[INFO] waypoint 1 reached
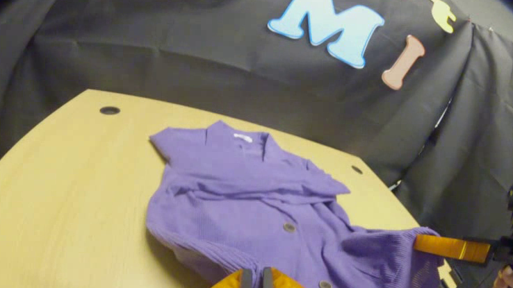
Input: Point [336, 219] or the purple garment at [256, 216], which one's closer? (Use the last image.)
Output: purple garment at [256, 216]
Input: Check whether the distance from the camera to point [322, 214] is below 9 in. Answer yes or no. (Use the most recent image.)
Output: no
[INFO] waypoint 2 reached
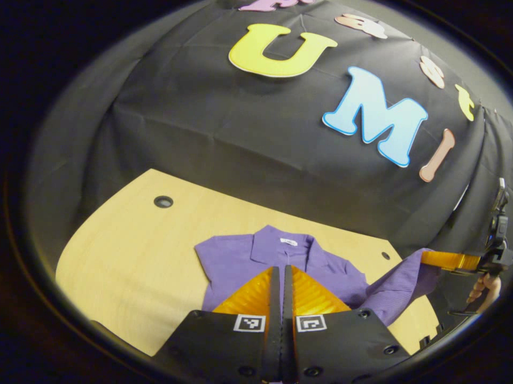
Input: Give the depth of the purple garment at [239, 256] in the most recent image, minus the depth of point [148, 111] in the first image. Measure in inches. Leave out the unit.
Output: -8.8
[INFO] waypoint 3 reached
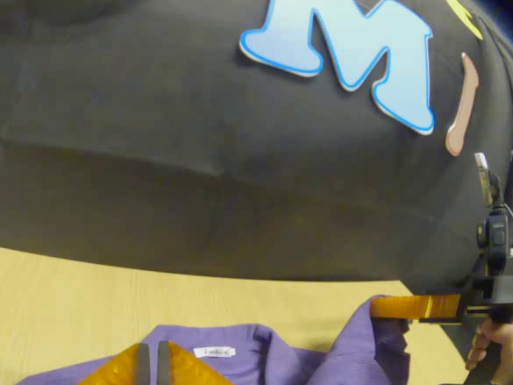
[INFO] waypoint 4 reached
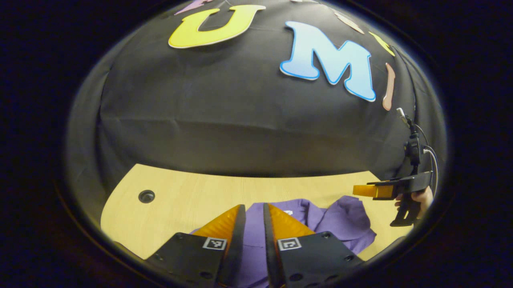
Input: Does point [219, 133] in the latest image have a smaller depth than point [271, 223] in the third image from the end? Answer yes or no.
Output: yes
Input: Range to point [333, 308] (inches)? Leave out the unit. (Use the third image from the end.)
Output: 2.7
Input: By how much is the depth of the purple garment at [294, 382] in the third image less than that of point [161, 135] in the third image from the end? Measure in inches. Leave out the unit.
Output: 10.7
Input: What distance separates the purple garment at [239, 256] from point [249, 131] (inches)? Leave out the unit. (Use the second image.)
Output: 16.7
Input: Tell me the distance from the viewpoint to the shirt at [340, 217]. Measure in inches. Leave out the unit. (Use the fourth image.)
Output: 10.3
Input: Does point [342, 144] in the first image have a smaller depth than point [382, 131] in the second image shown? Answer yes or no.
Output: no
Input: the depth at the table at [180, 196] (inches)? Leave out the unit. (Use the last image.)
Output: 11.3
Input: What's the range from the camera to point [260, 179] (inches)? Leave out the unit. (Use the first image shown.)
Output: 16.4
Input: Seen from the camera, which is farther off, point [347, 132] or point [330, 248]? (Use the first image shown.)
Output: point [347, 132]
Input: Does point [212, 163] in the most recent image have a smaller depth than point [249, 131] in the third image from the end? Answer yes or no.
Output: yes
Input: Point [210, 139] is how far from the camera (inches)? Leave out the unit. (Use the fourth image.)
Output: 15.0
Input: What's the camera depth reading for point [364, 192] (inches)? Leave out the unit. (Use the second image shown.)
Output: 22.6
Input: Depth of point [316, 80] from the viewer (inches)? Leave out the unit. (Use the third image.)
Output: 15.6
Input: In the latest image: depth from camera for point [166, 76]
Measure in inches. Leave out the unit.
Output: 11.0
